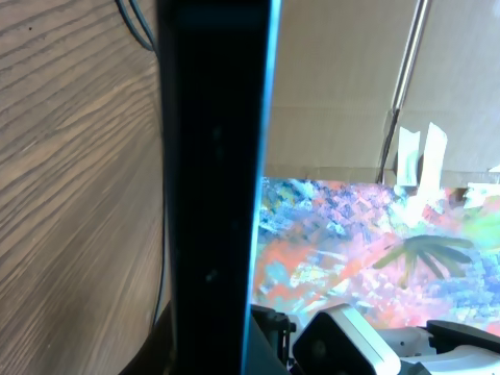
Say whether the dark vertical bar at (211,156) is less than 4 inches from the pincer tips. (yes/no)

Yes.

